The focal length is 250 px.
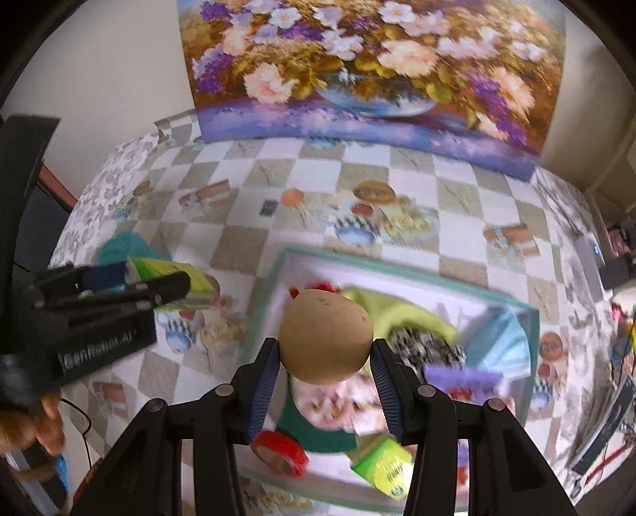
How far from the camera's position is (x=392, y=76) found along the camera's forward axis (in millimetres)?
232

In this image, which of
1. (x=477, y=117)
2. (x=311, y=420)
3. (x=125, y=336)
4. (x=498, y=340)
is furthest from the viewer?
(x=477, y=117)

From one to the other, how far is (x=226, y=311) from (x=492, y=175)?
1.391 ft

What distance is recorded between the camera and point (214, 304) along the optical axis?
0.260 meters

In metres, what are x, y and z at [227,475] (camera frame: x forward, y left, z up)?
(0.040, 0.022, -0.046)

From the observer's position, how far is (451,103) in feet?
0.777

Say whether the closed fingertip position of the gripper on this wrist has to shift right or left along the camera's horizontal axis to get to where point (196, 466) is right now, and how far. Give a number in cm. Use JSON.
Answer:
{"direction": "left", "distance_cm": 3.2}

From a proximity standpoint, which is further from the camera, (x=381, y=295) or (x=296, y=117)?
(x=296, y=117)

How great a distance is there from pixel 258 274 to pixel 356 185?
16.5cm

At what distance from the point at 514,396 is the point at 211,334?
0.347 m

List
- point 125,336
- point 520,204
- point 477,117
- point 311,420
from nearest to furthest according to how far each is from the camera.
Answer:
point 125,336 < point 311,420 < point 477,117 < point 520,204

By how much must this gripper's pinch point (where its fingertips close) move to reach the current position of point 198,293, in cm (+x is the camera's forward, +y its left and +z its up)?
(3.7, 9.4, 2.6)

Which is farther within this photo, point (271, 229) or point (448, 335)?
point (271, 229)

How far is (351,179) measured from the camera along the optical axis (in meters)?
0.301

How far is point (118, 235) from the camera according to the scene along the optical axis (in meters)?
0.209

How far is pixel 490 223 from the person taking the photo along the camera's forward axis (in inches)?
10.20

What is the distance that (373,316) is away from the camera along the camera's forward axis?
0.206 metres

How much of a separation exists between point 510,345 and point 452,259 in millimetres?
118

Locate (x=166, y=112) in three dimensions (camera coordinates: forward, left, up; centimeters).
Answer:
(40.7, 38.8, 41.6)

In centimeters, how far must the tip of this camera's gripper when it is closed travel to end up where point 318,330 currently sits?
2.0

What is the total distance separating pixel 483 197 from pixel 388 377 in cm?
31.3

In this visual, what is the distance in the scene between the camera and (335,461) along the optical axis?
0.618ft

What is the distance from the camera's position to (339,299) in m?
0.125

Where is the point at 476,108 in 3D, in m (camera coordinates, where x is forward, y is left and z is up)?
(0.228, -0.216, 0.240)

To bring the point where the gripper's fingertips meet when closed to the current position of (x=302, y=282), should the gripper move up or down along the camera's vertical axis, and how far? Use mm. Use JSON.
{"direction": "up", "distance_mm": 33}

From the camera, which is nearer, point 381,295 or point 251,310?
point 381,295

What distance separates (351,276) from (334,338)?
0.142m
